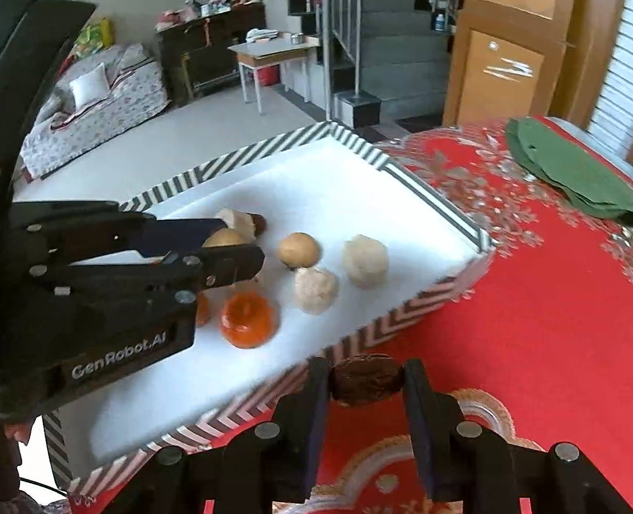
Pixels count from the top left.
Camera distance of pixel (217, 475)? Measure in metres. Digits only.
0.064
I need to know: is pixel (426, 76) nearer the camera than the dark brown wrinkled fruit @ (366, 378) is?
no
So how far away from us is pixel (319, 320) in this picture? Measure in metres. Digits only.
0.210
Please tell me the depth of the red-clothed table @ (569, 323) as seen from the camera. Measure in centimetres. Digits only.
18.7
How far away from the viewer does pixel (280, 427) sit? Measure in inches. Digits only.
3.0
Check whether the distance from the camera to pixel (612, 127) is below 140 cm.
yes
